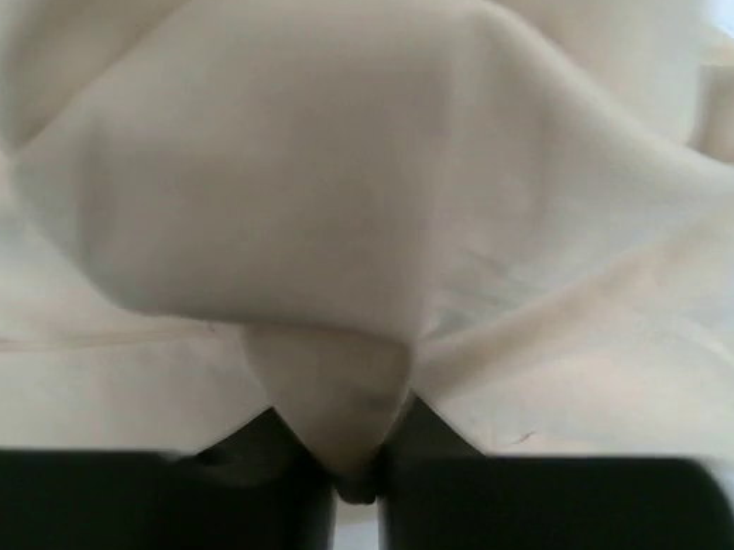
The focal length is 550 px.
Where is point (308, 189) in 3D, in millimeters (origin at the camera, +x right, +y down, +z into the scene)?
(-14, -21, 137)

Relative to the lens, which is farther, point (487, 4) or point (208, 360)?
point (208, 360)

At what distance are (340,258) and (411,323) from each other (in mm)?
27

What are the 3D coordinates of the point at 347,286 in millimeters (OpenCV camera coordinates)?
(-5, 3, 141)

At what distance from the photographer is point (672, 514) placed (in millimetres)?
30

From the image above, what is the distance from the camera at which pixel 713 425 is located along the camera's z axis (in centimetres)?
18.3

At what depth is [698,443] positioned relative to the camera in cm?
18.3

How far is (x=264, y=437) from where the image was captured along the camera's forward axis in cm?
8.5

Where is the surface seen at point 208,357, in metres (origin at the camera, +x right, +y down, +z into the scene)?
(-0.046, 0.024, 0.160)

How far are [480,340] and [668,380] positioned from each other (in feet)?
0.231

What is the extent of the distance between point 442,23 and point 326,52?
2.9cm

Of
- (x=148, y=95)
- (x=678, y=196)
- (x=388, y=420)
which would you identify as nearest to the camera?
(x=388, y=420)

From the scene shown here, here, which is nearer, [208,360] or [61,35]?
[61,35]

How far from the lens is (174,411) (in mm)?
159

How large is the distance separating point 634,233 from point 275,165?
10.3cm

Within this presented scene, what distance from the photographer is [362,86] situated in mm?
135

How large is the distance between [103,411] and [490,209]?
12.2 cm

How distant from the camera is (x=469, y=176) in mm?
144

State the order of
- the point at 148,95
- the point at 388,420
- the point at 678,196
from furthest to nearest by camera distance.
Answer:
the point at 678,196
the point at 148,95
the point at 388,420

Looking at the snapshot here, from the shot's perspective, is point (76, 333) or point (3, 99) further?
point (76, 333)

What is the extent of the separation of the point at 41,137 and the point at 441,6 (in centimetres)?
10.1

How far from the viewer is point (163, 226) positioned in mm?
135

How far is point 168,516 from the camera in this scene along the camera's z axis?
3.5cm
